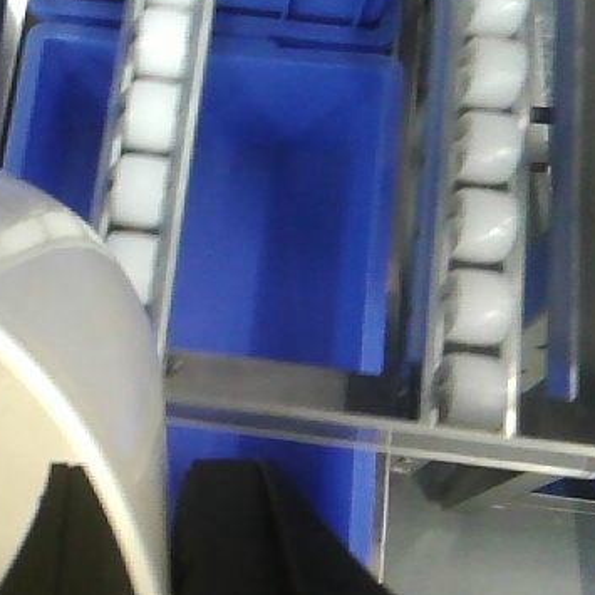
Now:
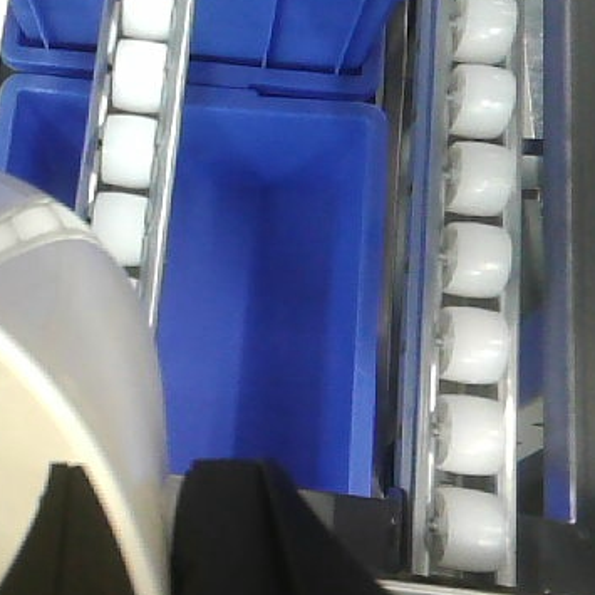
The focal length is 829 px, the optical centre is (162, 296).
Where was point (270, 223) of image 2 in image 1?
[287, 178]
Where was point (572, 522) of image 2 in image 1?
[571, 399]
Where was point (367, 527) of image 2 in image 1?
[379, 401]
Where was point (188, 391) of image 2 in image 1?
[204, 339]
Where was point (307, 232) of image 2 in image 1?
[323, 187]
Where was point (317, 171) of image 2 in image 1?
[334, 125]
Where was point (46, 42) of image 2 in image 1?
out of view
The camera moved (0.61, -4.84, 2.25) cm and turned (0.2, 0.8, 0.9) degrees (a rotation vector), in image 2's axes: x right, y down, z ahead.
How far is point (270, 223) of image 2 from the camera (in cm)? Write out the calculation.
Same point in image 1: (287, 178)
Lens distortion: small
Corrected for the turn = (287, 178) rotated by (-0.2, -0.8, -0.9) degrees = (273, 179)
Disparity in y = 179 - 223 = -44 px
Pixels from centre = 179 - 296 = -117 px
Depth = (focal length * move down - pixels from centre * move ahead) / disparity = (829 * (-4.84) - (-117) * 2.25) / (-44) = (-4012.36 - (-263.25)) / (-44) = -3749.11 / (-44) = 85.2 cm
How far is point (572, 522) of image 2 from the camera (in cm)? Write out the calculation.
Same point in image 1: (571, 399)
Lens distortion: small
Corrected for the turn = (571, 399) rotated by (-0.2, -0.8, -0.9) degrees = (558, 395)
Disparity in y = 395 - 522 = -127 px
Pixels from centre = 395 - 296 = 99 px
Depth = (focal length * move down - pixels from centre * move ahead) / disparity = (829 * (-4.84) - 99 * 2.25) / (-127) = (-4012.36 - 222.75) / (-127) = -4235.11 / (-127) = 33.3 cm
